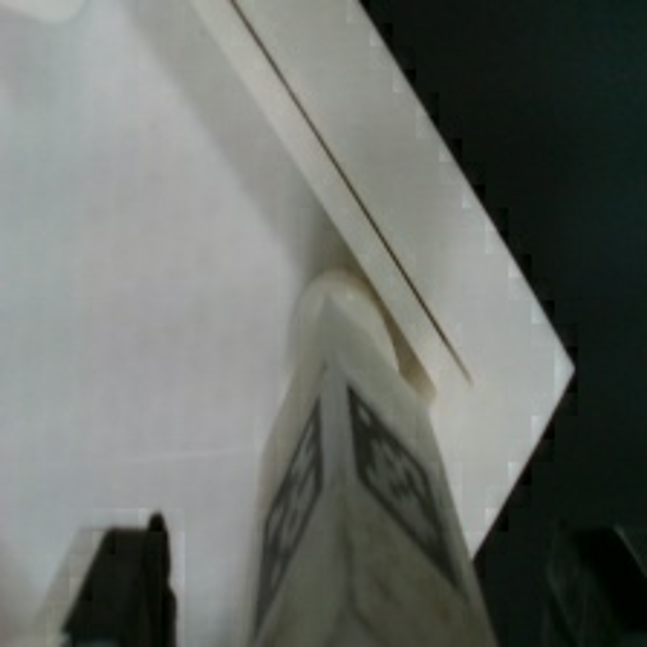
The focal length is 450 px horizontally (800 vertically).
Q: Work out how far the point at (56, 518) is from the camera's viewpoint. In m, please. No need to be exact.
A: Around 0.15 m
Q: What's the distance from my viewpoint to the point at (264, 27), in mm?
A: Around 113 mm
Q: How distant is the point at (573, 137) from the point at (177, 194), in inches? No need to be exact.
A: Around 5 in
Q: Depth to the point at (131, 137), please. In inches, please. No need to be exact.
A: Around 5 in
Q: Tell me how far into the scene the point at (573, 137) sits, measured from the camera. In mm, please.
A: Around 145 mm
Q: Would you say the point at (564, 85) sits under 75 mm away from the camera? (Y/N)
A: N
